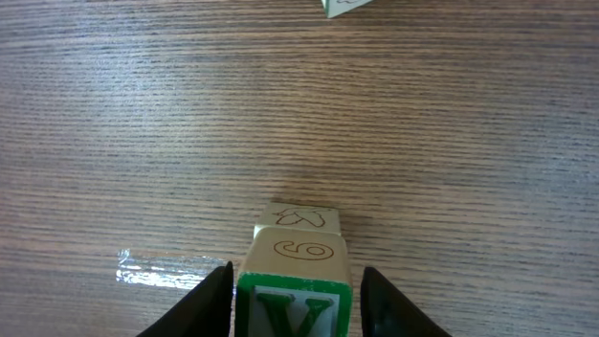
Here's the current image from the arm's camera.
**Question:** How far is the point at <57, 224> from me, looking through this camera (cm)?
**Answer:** 14.9cm

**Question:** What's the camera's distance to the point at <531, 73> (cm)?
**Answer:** 11.9cm

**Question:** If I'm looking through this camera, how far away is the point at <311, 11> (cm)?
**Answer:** 12.2cm

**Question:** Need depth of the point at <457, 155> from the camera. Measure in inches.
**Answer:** 5.0in

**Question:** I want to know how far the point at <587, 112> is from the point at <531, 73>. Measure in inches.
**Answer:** 1.0in

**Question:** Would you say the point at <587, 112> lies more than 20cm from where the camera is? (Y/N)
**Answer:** N

